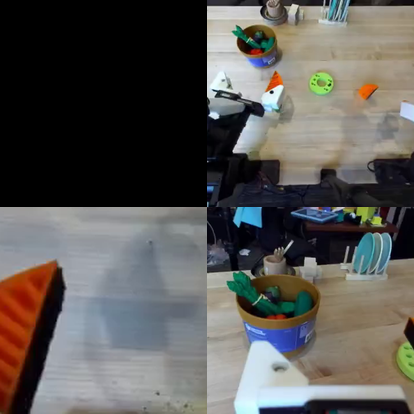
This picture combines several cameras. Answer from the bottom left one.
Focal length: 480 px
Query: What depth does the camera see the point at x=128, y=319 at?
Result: 13.9 in
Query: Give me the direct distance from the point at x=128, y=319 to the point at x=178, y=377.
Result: 2.2 in
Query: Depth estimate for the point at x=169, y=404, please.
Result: 14.1 in
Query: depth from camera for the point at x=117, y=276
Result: 13.8 in
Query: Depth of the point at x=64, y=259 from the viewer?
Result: 13.9 in
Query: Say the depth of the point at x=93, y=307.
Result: 14.0 in
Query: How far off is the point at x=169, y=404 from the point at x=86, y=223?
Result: 5.7 in
